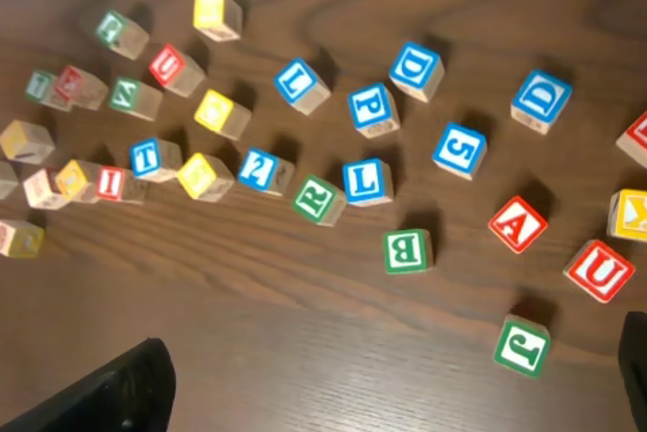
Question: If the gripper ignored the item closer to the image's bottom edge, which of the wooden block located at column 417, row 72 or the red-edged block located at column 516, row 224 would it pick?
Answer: The wooden block.

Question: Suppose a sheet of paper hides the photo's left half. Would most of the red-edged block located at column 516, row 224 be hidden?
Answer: No.

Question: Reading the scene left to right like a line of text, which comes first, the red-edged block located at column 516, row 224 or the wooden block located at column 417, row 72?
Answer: The wooden block.

